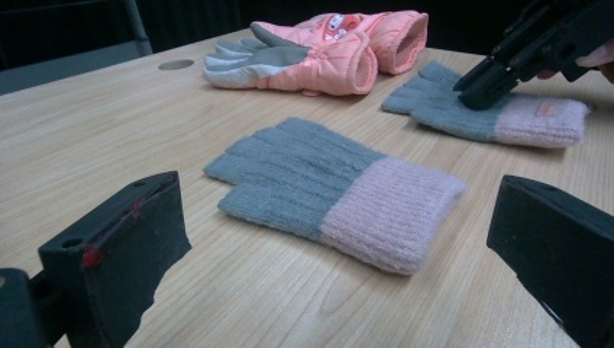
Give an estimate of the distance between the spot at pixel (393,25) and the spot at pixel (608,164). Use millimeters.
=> 231
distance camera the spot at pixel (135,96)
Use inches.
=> 14
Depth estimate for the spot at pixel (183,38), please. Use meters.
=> 1.66
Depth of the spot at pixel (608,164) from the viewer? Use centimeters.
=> 21
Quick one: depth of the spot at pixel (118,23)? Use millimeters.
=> 1438
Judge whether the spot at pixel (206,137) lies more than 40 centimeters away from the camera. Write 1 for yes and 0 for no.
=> 0
